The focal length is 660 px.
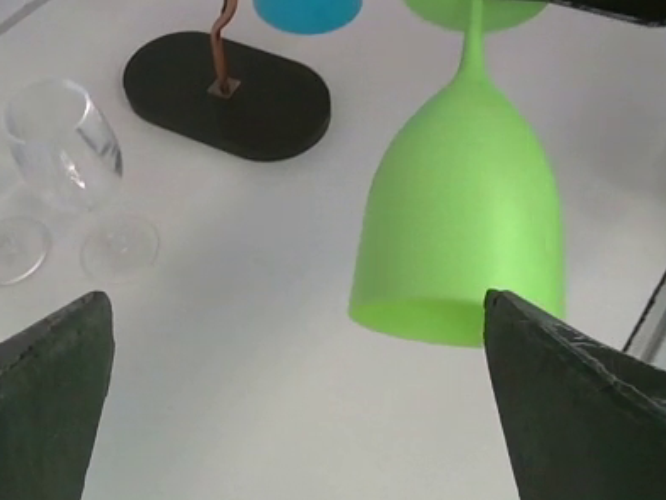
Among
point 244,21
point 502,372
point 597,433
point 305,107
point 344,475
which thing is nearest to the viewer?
point 597,433

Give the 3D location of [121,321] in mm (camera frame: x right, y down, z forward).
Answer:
(-174, 58, 538)

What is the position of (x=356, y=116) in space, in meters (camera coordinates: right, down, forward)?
(0.023, -0.131, 0.642)

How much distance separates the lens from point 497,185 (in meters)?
0.235

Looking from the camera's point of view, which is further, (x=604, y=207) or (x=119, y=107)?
(x=119, y=107)

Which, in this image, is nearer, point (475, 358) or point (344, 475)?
point (344, 475)

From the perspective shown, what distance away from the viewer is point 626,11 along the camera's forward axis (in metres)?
0.291

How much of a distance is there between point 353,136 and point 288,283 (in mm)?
167

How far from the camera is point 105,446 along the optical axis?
1.599 feet

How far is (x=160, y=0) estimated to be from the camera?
2.413 feet

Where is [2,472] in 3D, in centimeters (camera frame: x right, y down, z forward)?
(-4.7, 3.2, 9.3)

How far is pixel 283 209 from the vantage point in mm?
589

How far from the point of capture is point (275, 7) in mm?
445

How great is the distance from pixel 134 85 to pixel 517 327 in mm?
598

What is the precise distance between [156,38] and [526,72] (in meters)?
0.384

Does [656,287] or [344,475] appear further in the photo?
[656,287]

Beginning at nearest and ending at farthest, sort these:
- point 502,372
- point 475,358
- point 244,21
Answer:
point 502,372 < point 475,358 < point 244,21

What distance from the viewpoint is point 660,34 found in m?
0.692

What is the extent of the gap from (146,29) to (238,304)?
14.12 inches

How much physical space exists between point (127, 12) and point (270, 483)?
53.7 cm

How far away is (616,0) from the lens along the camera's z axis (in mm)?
289

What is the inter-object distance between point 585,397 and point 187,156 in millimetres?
563

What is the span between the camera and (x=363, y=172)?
608mm
